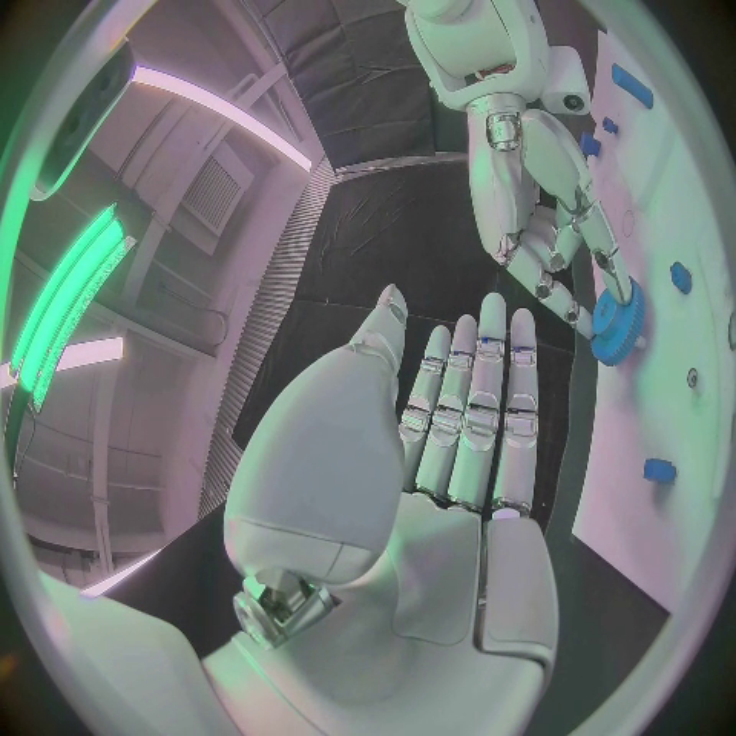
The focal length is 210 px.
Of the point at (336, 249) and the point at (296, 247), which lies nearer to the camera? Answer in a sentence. Of the two, the point at (336, 249) and the point at (296, 247), the one nearest the camera is the point at (336, 249).
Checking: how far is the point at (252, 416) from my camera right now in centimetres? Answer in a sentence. The point at (252, 416) is at a depth of 103.1 centimeters.
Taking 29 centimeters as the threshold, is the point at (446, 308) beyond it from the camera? Yes
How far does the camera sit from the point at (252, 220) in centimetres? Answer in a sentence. From the lens, the point at (252, 220) is about 156.4 centimeters away.
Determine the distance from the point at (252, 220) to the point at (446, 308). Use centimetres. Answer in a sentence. The segment joining the point at (252, 220) and the point at (446, 308) has a length of 188.1 centimeters.
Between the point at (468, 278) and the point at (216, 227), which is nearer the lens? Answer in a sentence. Between the point at (216, 227) and the point at (468, 278), the one more in the foreground is the point at (468, 278).
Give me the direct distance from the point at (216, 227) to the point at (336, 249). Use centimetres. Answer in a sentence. The point at (216, 227) and the point at (336, 249) sit about 134.5 centimeters from each other.
